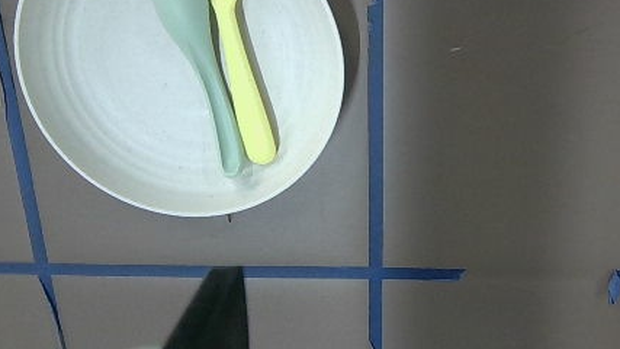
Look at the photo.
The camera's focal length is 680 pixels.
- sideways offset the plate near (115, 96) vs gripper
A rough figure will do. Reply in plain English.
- In the left-right direction, the plate near (115, 96) is displaced from the claw by 20 cm left.
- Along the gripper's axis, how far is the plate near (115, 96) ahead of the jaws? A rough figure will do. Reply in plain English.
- For the fingertips to be even with the plate near (115, 96), the arm must advance 28 cm.
